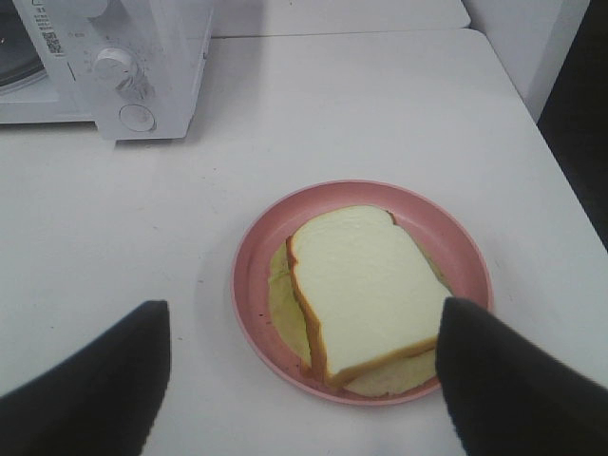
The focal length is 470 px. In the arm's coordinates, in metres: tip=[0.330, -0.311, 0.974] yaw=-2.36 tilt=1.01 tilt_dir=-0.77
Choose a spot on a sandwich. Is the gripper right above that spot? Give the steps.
Sandwich: pixel (366, 290)
Spot straight below the gripper: below the picture
Offset right in the picture ≈ 0.048 m
Offset up in the picture ≈ 0.116 m
Picture right, in the arm's axes = (cos(yaw), sin(yaw)) = (cos(-2.36), sin(-2.36)) = (-0.710, -0.704)
Picture up, in the arm's axes = (-sin(yaw), cos(yaw)) = (0.704, -0.710)
Move = offset right · picture right + offset up · picture up = 0.048 · (-0.710, -0.704) + 0.116 · (0.704, -0.710) = (0.048, -0.116) m
Goal = tip + move = (0.330, -0.311) + (0.048, -0.116) = (0.378, -0.427) m
Distance to move = √(0.048² + (-0.116)²) = 0.126 m
Lined up (within 0.02 m)? 0.126 ≥ 0.02, so no
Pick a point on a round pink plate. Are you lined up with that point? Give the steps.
Round pink plate: pixel (261, 247)
Spot straight below the gripper: below the picture
Offset right in the picture ≈ -0.036 m
Offset up in the picture ≈ 0.181 m
Picture right, in the arm's axes = (cos(yaw), sin(yaw)) = (cos(-2.36), sin(-2.36)) = (-0.710, -0.704)
Picture up, in the arm's axes = (-sin(yaw), cos(yaw)) = (0.704, -0.710)
Move = offset right · picture right + offset up · picture up = -0.036 · (-0.710, -0.704) + 0.181 · (0.704, -0.710) = (0.153, -0.103) m
Goal = tip + move = (0.330, -0.311) + (0.153, -0.103) = (0.483, -0.414) m
Distance to move = √(0.153² + (-0.103)²) = 0.184 m
Lined up (within 0.02 m)? 0.184 ≥ 0.02, so no
